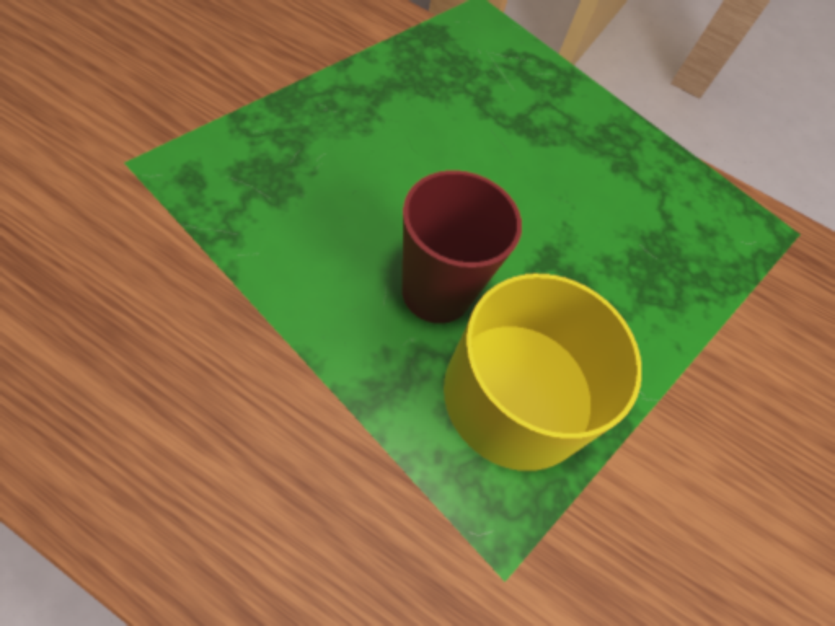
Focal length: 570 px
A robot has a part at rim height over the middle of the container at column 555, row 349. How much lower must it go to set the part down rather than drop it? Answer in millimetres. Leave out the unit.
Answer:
63
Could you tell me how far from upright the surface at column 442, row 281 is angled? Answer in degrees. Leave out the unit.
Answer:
7
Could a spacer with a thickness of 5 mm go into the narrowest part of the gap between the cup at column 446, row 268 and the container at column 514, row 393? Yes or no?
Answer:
Yes.
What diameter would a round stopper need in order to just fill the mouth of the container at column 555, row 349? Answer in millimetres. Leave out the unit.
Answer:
96
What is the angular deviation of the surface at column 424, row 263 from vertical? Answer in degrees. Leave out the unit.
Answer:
7
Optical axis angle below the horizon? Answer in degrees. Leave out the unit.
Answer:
60
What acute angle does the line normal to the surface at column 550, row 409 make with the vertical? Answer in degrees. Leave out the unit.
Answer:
0
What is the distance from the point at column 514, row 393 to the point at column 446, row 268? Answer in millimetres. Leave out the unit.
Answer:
104
